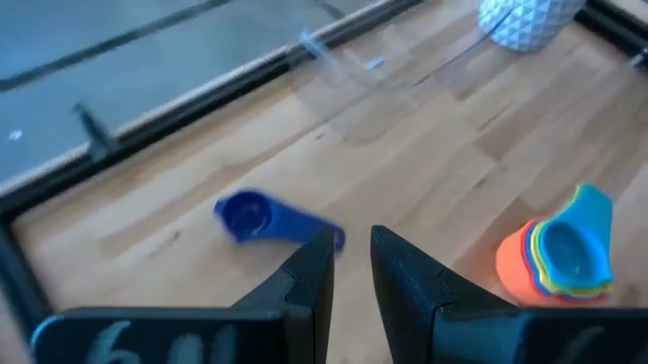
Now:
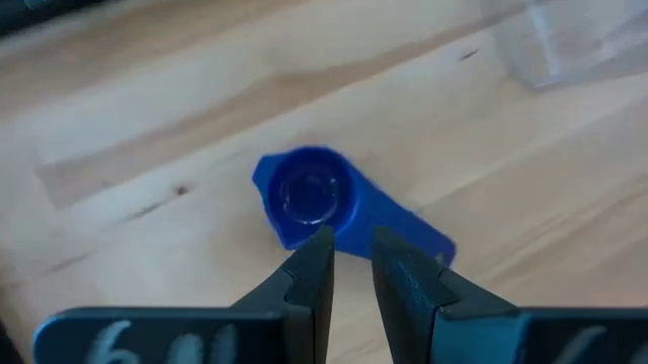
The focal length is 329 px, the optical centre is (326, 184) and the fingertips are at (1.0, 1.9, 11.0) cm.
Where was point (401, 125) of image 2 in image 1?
[294, 175]
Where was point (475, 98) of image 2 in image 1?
[329, 154]
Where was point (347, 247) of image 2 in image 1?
[270, 236]
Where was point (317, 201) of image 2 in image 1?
[254, 221]
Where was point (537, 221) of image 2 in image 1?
[390, 206]
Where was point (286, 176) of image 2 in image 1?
[234, 212]
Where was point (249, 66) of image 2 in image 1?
[207, 167]
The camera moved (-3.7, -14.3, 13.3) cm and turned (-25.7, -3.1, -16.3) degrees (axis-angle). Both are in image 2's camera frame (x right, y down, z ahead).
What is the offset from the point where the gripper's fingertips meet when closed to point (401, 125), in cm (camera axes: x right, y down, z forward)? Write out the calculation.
Same point in image 1: (294, 175)
Lens distortion: small
Without the rotation = (294, 175) rotated by (25.7, 3.1, 16.3) degrees = (336, 9)
Disparity in y = 9 - 125 = -116 px
Pixels from centre = 9 - 184 = -175 px
Depth = (focal length * move down - pixels from centre * move ahead) / disparity = (329 * (-14.3) - (-175) * 13.3) / (-116) = (-4704.7 - (-2327.5)) / (-116) = -2377.2 / (-116) = 20.5 cm
Right of the camera = (x - centre x) * depth / focal length = (401 - 326) * 20.5 / 329 = 4.7 cm
Down from the camera = (y - centre y) * depth / focal length = (125 - 184) * 20.5 / 329 = -3.7 cm
From the fingertips = (right, down, depth) - fingertips = (4.7, -3.7, 20.5) - (1.0, 1.9, 11.0) = (3.7, -5.6, 9.5) cm
Between the fingers? no
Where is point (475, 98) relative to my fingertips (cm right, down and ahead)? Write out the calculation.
Same point in image 1: (329, 154)
Lens distortion: small
Without the rotation = (329, 154) rotated by (25.7, 3.1, 16.3) degrees = (382, -6)
Disparity in y = -6 - 98 = -104 px
Pixels from centre = -6 - 184 = -190 px
Depth = (focal length * move down - pixels from centre * move ahead) / disparity = (329 * (-14.3) - (-190) * 13.3) / (-104) = (-4704.7 - (-2527)) / (-104) = -2177.7 / (-104) = 20.9 cm
Right of the camera = (x - centre x) * depth / focal length = (475 - 326) * 20.9 / 329 = 9.5 cm
Down from the camera = (y - centre y) * depth / focal length = (98 - 184) * 20.9 / 329 = -5.5 cm
From the fingertips = (right, down, depth) - fingertips = (9.5, -5.5, 20.9) - (1.0, 1.9, 11.0) = (8.5, -7.4, 9.9) cm
Between the fingers? no
